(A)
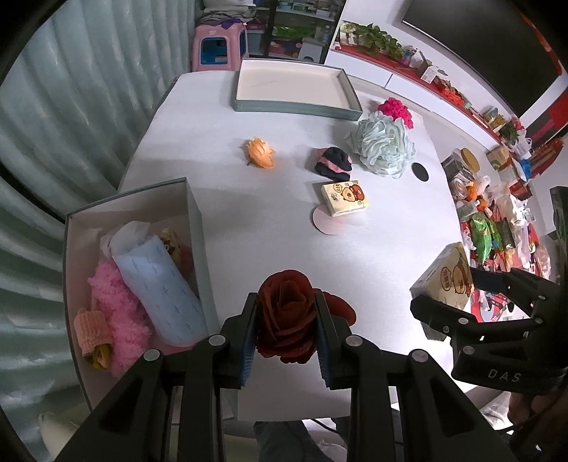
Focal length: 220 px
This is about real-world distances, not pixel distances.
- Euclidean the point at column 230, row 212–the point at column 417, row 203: 38.7 centimeters.
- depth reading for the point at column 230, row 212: 33.9 centimeters.
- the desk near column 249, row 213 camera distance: 34.3 centimeters.
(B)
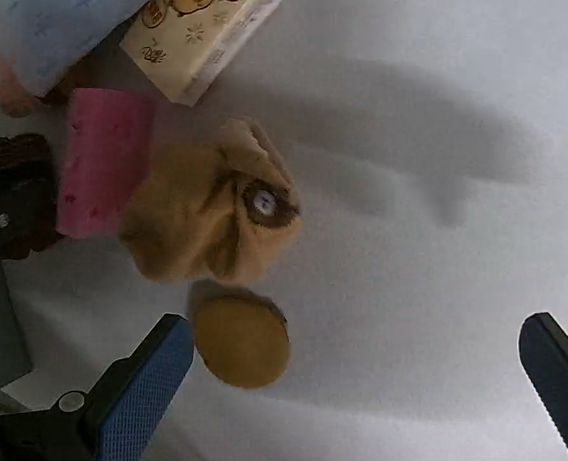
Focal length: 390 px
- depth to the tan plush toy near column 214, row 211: 13.1 centimeters.
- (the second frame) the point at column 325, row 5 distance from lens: 14.6 centimeters.
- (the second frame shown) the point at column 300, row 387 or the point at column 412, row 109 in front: The point at column 412, row 109.
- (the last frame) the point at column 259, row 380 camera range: 17.0 centimeters.
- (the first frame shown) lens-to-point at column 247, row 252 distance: 32.5 centimeters.
